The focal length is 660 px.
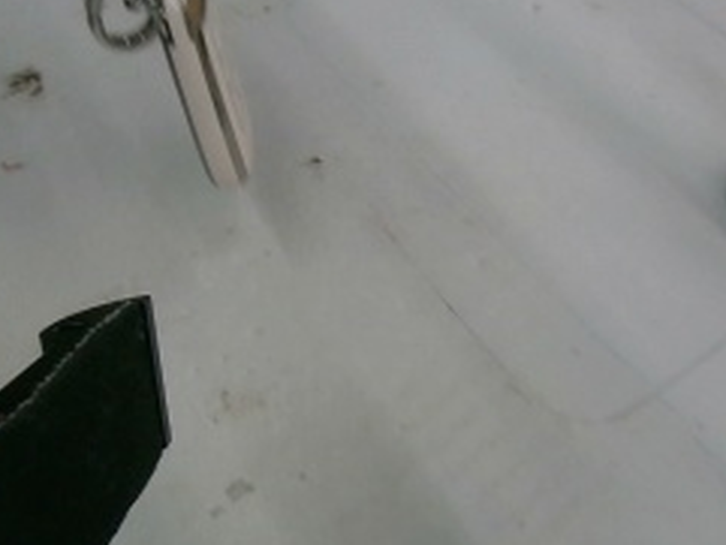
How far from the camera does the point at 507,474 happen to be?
0.21m

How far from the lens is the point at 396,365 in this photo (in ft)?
0.78

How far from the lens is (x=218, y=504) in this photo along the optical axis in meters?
0.22

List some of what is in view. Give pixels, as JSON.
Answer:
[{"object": "tag", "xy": [206, 79]}]

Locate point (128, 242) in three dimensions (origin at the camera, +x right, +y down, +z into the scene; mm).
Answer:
(-97, -12, 278)

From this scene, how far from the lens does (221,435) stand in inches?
9.00

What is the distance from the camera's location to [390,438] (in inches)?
8.82

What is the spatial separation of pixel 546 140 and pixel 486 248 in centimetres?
6.8

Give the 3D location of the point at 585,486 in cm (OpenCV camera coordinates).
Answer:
(7.4, 7.1, 21.0)

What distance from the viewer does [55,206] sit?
0.29 meters

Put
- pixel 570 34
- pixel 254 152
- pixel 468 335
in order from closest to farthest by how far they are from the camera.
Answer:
pixel 468 335 → pixel 254 152 → pixel 570 34

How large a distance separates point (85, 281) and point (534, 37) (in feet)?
0.80

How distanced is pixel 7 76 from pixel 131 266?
14.4 centimetres

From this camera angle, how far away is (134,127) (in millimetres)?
315

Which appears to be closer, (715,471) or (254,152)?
(715,471)

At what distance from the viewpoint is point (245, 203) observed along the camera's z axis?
0.937 feet

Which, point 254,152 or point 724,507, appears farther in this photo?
point 254,152

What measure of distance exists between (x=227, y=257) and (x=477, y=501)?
0.450 ft
